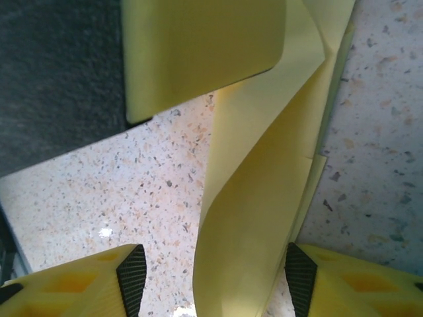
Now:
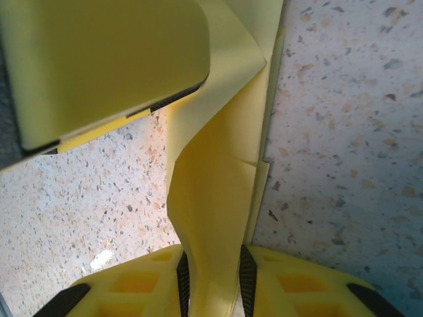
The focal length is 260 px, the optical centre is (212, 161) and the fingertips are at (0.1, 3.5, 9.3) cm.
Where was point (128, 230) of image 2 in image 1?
[165, 205]
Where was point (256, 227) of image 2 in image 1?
[307, 215]
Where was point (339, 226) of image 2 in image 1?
[400, 223]
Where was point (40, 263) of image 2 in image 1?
[66, 227]
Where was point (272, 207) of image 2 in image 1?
[328, 196]
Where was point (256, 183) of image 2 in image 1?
[311, 175]
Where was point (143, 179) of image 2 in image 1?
[187, 157]
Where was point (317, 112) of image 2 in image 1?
[393, 106]
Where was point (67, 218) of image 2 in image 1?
[99, 187]
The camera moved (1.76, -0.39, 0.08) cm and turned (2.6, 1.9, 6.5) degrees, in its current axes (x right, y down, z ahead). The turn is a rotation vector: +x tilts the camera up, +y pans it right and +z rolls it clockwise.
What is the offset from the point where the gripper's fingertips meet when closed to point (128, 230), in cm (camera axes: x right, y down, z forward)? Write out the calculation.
Same point in image 1: (165, 205)
Lens distortion: small
Corrected for the turn = (165, 205) rotated by (-2.6, -1.9, -6.5) degrees = (162, 223)
Parallax in x = 162 - 128 = 34 px
Pixels from centre = 162 - 212 = -50 px
Depth = (focal length * move right - pixels from centre * move ahead) / parallax = (260 * 1.76 - (-50) * 0.08) / 34 = (457.6 - (-4)) / 34 = 461.6 / 34 = 13.6 cm
Right of the camera = (x - centre x) * depth / focal length = (128 - 212) * 13.6 / 260 = -4.4 cm
Down from the camera = (y - centre y) * depth / focal length = (230 - 161) * 13.6 / 260 = 3.6 cm
Offset = (right, down, depth) - fingertips = (-4.4, 3.6, 13.6) - (0.1, 3.5, 9.3) = (-4.5, 0.1, 4.3) cm
Is that point where the fingertips would close? no
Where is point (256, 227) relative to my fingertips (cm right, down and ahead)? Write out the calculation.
Same point in image 1: (307, 215)
Lens distortion: small
Corrected for the turn = (307, 215) rotated by (-2.6, -1.9, -6.5) degrees = (304, 216)
Parallax in x = 304 - 256 = 48 px
Pixels from centre = 304 - 212 = 92 px
Depth = (focal length * move right - pixels from centre * move ahead) / parallax = (260 * 1.76 - 92 * 0.08) / 48 = (457.6 - 7.36) / 48 = 450.24 / 48 = 9.4 cm
Right of the camera = (x - centre x) * depth / focal length = (256 - 212) * 9.4 / 260 = 1.6 cm
Down from the camera = (y - centre y) * depth / focal length = (227 - 161) * 9.4 / 260 = 2.4 cm
Offset = (right, down, depth) - fingertips = (1.6, 2.4, 9.4) - (0.1, 3.5, 9.3) = (1.5, -1.1, 0.1) cm
Is that point where the fingertips would close? maybe
